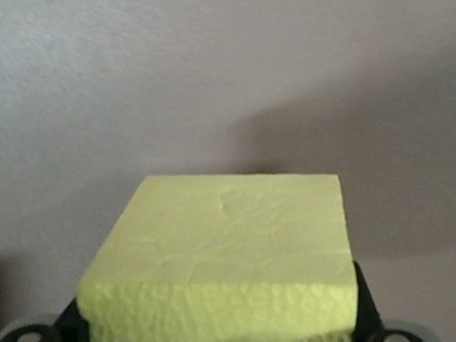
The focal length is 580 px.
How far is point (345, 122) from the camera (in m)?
0.219
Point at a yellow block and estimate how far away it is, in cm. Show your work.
Pixel: (218, 295)
Endpoints: (79, 305), (356, 305)
Apparent size = 356 - 79 = 277 px
Real size ≈ 5.9 cm
Distance from the camera = focal length · real size / apparent size = 580 · 5.9 / 277 = 12.4 cm
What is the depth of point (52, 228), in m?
0.237
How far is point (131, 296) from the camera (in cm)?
12.0
